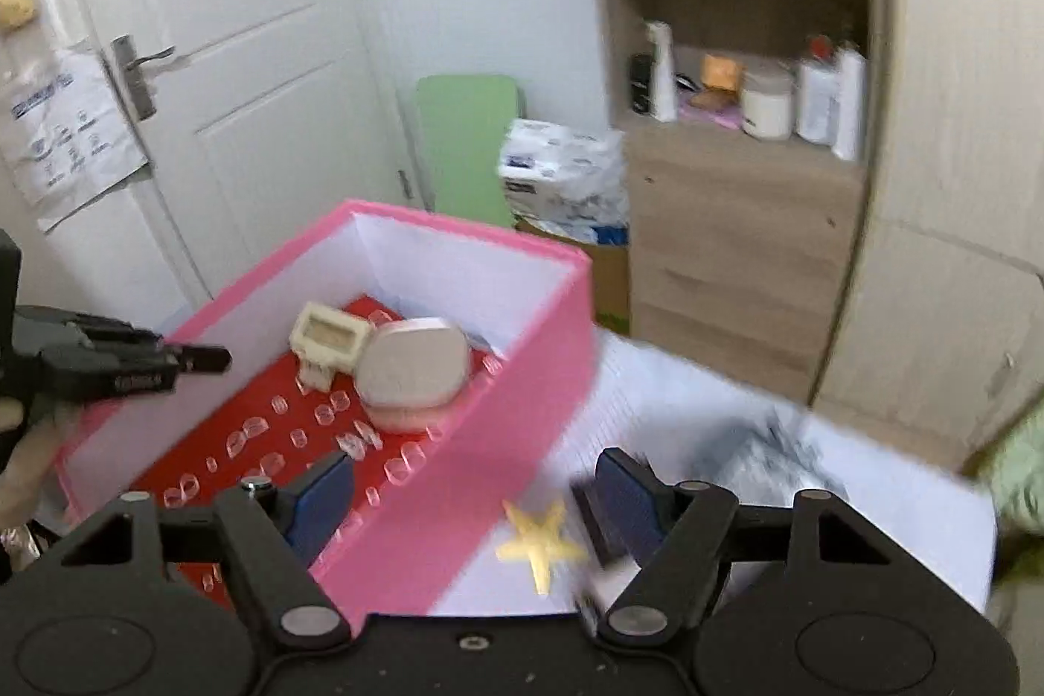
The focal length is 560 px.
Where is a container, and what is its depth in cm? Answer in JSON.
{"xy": [411, 372], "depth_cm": 34.4}
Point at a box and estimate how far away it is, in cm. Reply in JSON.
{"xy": [460, 231], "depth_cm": 35.1}
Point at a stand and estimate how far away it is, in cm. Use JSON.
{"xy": [330, 339], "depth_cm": 37.0}
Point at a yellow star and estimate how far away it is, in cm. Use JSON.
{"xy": [542, 540], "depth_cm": 27.8}
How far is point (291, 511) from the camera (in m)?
0.097
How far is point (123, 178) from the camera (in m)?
1.010
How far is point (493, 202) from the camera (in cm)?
151.2
